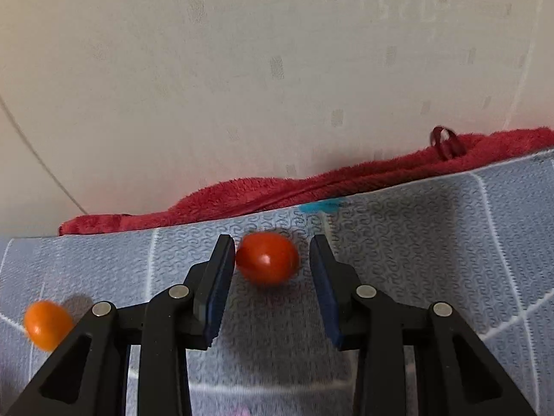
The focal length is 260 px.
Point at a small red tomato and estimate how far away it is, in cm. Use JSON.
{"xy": [266, 258], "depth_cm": 11.5}
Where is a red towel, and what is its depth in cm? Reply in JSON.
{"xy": [320, 189], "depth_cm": 16.4}
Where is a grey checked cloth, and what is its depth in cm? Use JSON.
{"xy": [469, 258], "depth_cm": 11.0}
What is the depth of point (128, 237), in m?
0.158
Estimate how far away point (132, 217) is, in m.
0.192
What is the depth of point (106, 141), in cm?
14.8
